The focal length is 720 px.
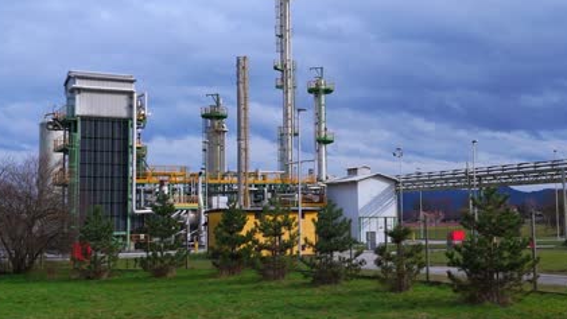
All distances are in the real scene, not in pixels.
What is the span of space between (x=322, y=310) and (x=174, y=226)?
1557 centimetres

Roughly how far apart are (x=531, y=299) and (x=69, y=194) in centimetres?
3925

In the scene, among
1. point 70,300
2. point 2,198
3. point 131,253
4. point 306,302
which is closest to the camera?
point 306,302

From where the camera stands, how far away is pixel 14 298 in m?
23.6

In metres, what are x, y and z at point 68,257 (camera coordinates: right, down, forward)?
(-10.87, 4.99, 37.95)

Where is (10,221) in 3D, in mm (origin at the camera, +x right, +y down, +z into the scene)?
(-12718, 2893, 35209)

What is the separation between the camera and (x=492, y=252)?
15.2 m

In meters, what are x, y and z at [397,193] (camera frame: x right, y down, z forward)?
(8.51, 2.51, 53.23)

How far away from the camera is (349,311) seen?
15.4 metres

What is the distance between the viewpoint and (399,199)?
171 feet

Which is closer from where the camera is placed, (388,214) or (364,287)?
(364,287)

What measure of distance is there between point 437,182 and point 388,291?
127 feet

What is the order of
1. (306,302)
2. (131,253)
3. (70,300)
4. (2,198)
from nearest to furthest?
(306,302) → (70,300) → (2,198) → (131,253)

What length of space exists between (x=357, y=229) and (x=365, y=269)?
23.7 meters

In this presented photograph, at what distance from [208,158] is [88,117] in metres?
13.8

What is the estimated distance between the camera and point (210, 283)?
25.3 m

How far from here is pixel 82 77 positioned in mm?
52808

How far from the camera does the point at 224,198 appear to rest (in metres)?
57.9

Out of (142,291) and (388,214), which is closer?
(142,291)

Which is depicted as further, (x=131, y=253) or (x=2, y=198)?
(x=131, y=253)

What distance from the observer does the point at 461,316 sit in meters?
13.6

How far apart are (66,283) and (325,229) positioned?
38.5 feet

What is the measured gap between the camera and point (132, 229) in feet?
177
